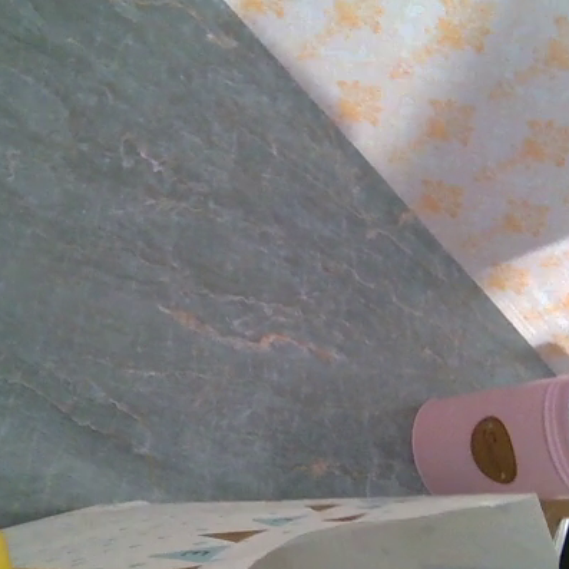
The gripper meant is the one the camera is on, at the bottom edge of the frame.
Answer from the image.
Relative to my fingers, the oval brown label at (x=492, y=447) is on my right.
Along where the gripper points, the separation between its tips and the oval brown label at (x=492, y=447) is 0.327 m.
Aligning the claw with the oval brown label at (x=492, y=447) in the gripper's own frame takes 0.180 m right and 0.228 m down.
